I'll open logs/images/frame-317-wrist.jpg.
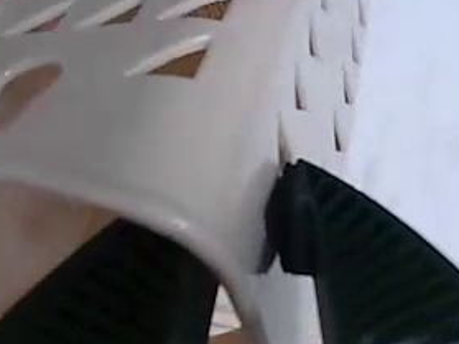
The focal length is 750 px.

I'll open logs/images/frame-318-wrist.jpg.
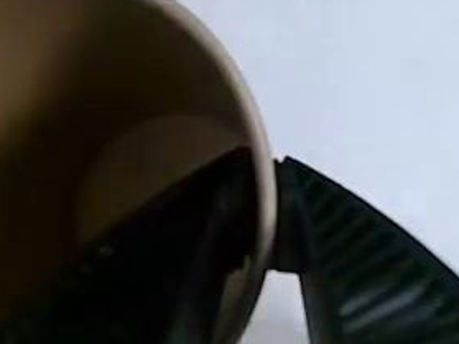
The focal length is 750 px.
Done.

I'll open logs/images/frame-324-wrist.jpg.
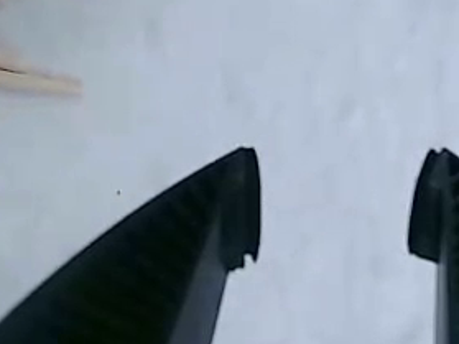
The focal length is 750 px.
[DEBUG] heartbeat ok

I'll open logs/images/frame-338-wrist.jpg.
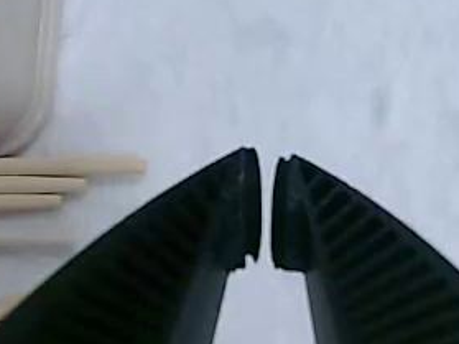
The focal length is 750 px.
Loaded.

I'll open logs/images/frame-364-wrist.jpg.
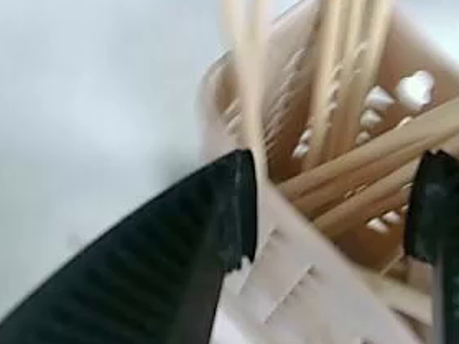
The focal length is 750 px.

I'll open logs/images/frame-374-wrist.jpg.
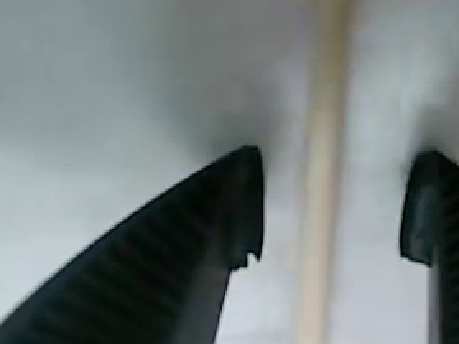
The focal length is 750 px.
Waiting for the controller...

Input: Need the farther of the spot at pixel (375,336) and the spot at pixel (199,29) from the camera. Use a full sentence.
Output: Comparing the spot at pixel (199,29) and the spot at pixel (375,336), the more distant object is the spot at pixel (375,336).
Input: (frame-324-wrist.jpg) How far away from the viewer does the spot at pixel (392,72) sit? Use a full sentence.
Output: From where the picture was taken, the spot at pixel (392,72) is about 23.6cm away.
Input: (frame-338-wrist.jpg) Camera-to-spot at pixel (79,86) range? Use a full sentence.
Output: From the lens, the spot at pixel (79,86) is about 24.2cm away.
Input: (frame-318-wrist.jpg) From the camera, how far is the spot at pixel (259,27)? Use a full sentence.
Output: The depth at the spot at pixel (259,27) is 41.0cm.
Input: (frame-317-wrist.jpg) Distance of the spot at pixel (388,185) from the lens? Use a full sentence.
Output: Relative to the camera, the spot at pixel (388,185) sits at a depth of 28.1cm.
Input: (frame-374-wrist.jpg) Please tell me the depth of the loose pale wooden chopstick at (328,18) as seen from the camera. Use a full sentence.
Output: In camera coordinates, the loose pale wooden chopstick at (328,18) has a depth of 12.4cm.
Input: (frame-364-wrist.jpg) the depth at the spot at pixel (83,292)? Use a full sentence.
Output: From the lens, the spot at pixel (83,292) is about 10.3cm away.
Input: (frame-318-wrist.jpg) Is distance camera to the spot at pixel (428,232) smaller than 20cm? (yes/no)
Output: no
